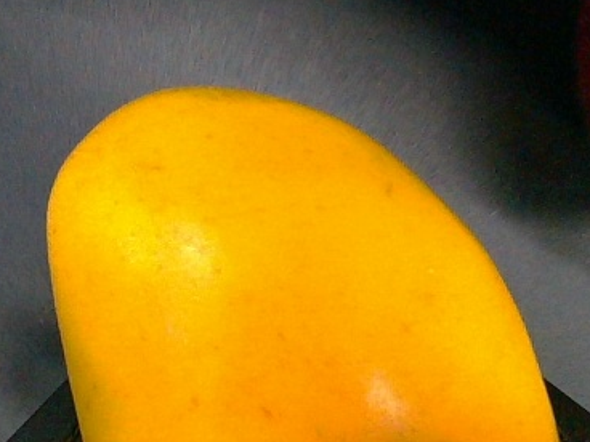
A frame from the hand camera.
Which sits closer to the camera, the bright yellow mango @ 303,359 or the surface at 66,122, in this frame? Answer: bright yellow mango @ 303,359
Which lies at a shorter distance from the camera: the surface at 456,386 or the surface at 472,122? Answer: surface at 456,386
How far back from the lens is the surface at 105,90 in cm? Round it. Answer: 13
Work out how far the surface at 183,84 is from the camera's viewpoint. Report lengths in cm. Round it. Answer: 13
which of the surface at 148,61 and the surface at 364,394 does the camera see from farther away Answer: surface at 148,61
The bright yellow mango @ 303,359 from the surface at 66,122, distance in cm? Round it. Answer: 9
